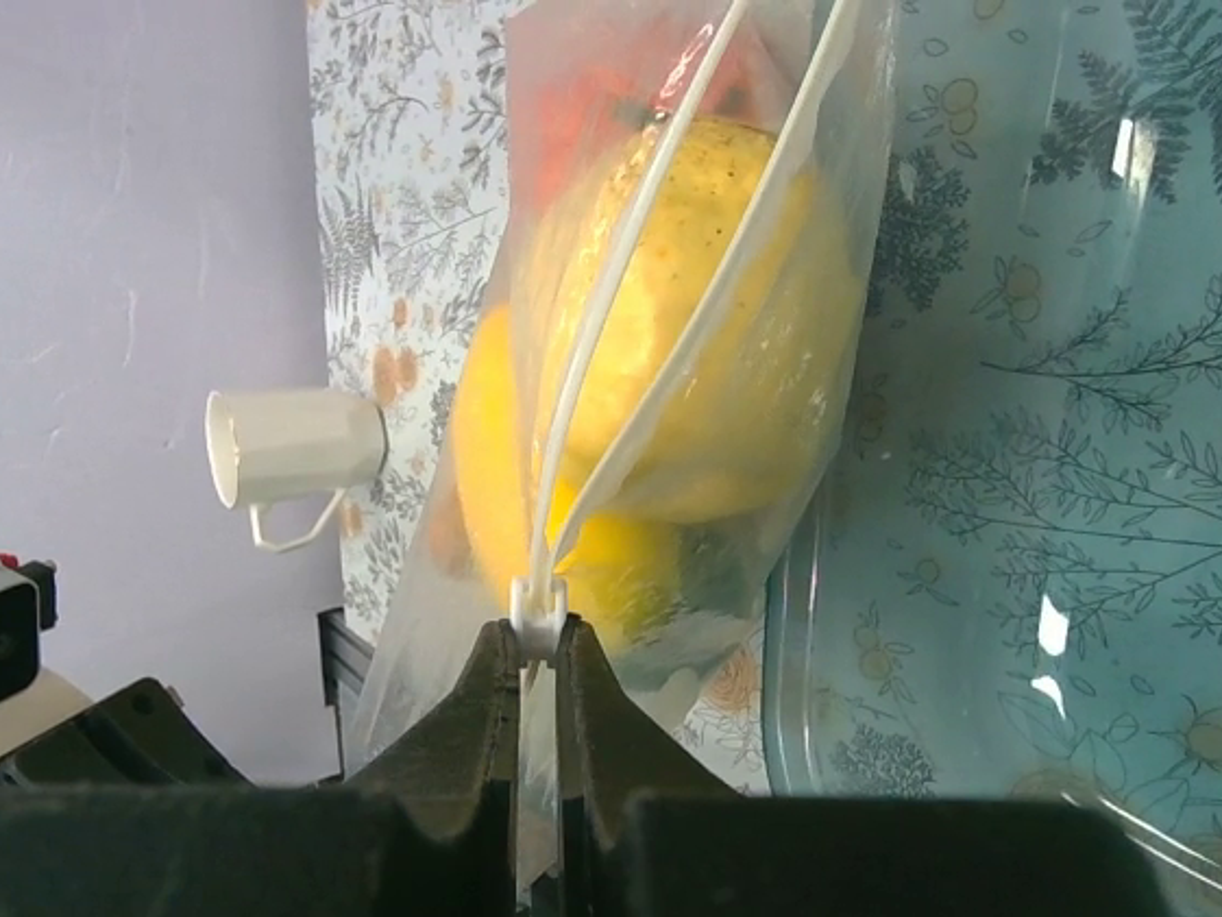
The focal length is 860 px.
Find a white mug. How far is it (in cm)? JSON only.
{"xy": [282, 445], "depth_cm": 58.0}
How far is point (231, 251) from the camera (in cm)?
69.9
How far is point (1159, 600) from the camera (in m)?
0.226
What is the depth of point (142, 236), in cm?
66.1
